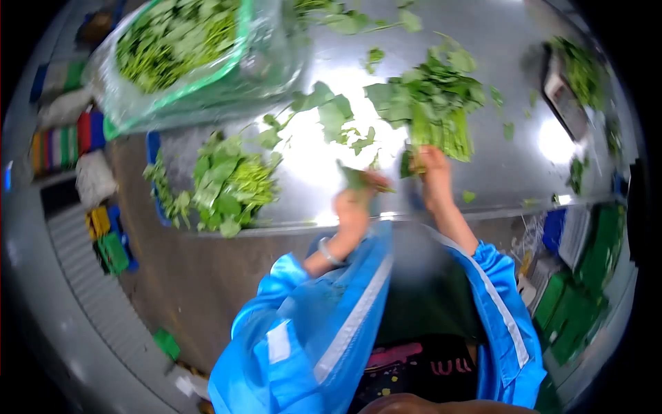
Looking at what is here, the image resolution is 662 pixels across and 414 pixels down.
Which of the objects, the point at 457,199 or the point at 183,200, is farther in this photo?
the point at 183,200

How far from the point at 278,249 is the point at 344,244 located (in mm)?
1388

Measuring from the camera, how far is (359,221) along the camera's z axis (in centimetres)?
35.4

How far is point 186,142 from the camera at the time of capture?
0.665 m

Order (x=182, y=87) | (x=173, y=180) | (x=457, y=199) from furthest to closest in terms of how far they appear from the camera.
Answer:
(x=173, y=180) → (x=457, y=199) → (x=182, y=87)

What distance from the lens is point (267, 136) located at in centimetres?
59.1

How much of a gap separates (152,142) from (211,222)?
0.945 metres

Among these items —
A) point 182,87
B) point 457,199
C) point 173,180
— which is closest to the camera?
point 182,87

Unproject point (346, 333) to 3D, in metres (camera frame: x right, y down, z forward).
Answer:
(0.029, 0.124, 0.192)

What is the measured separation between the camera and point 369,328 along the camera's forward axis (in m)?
0.197

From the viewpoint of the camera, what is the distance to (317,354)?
0.171 m

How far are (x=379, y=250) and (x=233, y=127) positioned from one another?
0.594 metres

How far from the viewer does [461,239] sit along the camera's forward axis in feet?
1.040

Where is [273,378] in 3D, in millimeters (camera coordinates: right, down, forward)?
(-42, 153, 149)

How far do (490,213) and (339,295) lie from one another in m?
0.616

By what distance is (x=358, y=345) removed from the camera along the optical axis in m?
0.182

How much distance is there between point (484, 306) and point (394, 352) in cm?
12.6

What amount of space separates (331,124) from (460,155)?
1.213 feet

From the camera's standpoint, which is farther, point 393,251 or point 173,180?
point 173,180

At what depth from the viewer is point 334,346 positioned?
179 millimetres

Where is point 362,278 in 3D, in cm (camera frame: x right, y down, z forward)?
(5.6, 8.4, 26.3)

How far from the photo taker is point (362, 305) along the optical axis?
8.85 inches
